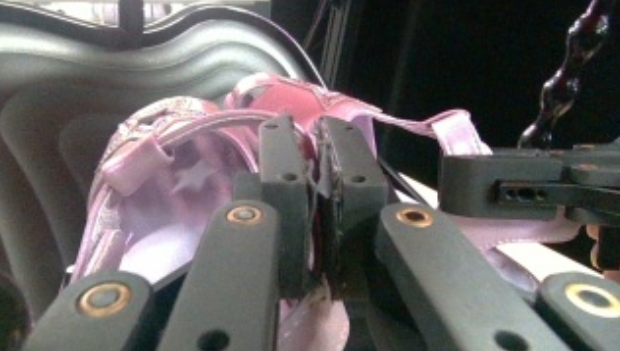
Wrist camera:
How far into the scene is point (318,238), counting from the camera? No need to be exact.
94 millimetres.
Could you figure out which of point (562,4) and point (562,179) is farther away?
Point (562,4).
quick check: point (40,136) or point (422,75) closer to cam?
Point (40,136).
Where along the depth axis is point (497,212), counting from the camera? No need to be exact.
167 millimetres.
